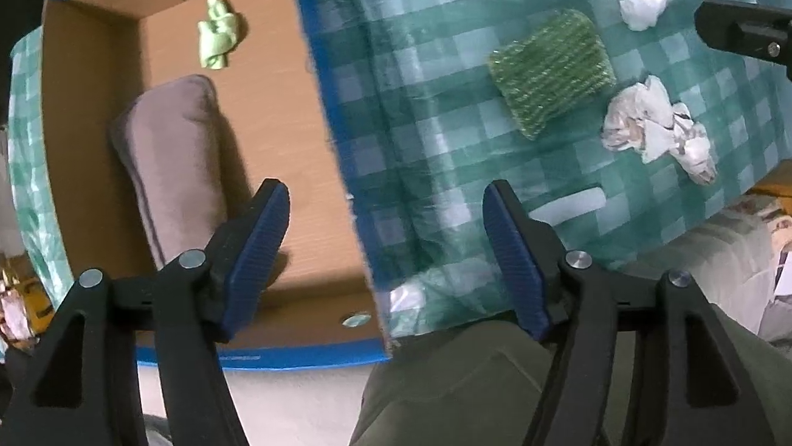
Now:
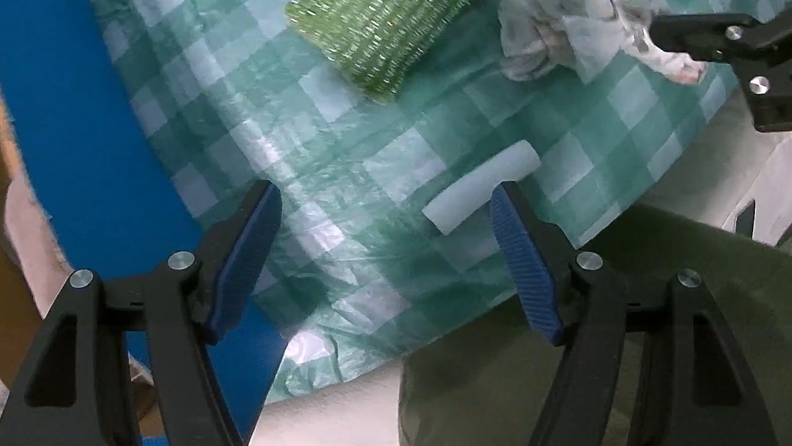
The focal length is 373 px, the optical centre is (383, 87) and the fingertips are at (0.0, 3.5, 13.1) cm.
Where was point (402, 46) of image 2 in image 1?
[550, 105]
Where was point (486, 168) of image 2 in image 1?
[571, 198]
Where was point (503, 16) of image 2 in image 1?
[610, 107]
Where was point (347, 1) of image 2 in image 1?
[528, 65]
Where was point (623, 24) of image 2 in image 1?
[675, 134]
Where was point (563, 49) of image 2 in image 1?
[638, 138]
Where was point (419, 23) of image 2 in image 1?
[564, 94]
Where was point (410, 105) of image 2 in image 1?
[541, 144]
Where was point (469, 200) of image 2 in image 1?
[555, 216]
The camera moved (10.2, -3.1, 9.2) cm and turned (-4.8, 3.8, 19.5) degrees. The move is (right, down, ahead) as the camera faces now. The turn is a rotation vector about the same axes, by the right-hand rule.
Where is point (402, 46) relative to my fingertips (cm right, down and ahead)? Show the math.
Match in image 1: (550, 105)
Lens distortion: too large to triangulate
Depth ≈ 20.0 cm
Right of the camera = (x − centre x) × depth / focal length = (402 − 383) × 20.0 / 373 = 1.0 cm
Down from the camera = (y − centre y) × depth / focal length = (46 − 87) × 20.0 / 373 = -2.2 cm
Offset = (right, down, depth) − fingertips = (1.0, -2.2, 20.0) − (0.0, 3.5, 13.1) = (1.0, -5.7, 6.9) cm
Between the fingers? no
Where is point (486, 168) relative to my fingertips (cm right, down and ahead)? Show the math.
Match in image 1: (571, 198)
Lens distortion: too large to triangulate
Depth ≈ 19.9 cm
Right of the camera ≈ 5.8 cm
Down from the camera ≈ 4.5 cm
Offset = (right, down, depth) − fingertips = (5.8, 4.5, 19.9) − (0.0, 3.5, 13.1) = (5.8, 1.0, 6.8) cm
Between the fingers? no
